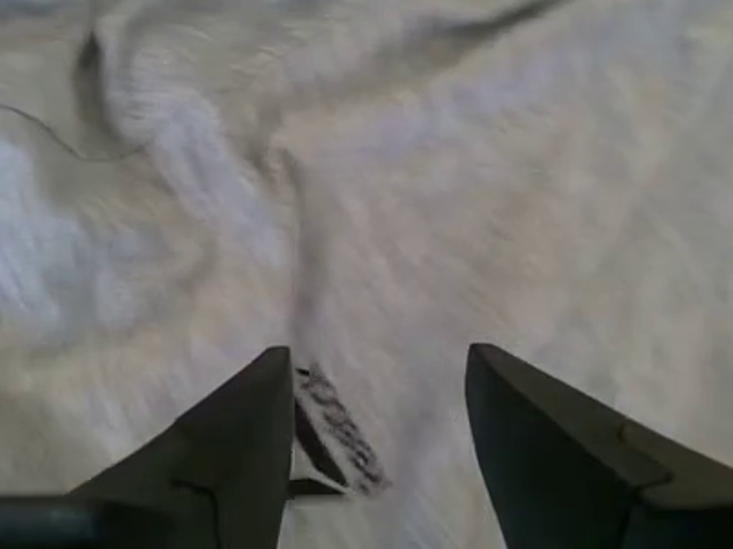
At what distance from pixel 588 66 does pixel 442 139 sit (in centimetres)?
6.1

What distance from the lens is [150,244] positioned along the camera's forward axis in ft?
0.49

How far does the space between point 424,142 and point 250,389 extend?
0.388 feet

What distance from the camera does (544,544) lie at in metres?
0.08

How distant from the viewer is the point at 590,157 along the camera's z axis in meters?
0.20

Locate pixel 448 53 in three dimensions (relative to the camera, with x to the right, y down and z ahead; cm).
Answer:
(2.6, -7.1, 19.1)

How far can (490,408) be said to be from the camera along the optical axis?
9.4 cm

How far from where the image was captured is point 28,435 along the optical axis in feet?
0.44

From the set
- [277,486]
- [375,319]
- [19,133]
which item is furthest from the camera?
[375,319]

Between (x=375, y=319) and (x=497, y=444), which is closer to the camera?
(x=497, y=444)

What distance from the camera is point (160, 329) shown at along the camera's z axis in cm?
14.8

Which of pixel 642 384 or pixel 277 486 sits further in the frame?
pixel 642 384

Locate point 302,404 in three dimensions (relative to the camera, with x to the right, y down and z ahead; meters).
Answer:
(-0.017, 0.035, 0.155)

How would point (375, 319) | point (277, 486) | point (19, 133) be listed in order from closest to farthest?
point (277, 486) → point (19, 133) → point (375, 319)

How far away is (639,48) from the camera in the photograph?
20.9 centimetres

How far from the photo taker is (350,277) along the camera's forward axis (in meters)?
0.17

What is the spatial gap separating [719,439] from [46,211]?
0.667 feet

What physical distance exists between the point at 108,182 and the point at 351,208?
0.218 ft

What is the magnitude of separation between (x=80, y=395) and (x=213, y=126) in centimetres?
7.7

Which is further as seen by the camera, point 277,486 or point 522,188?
point 522,188

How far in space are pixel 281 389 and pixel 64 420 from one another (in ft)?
0.27

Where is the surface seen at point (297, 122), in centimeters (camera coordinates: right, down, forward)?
(-2.0, -4.4, 17.0)

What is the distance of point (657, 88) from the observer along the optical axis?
0.682 ft
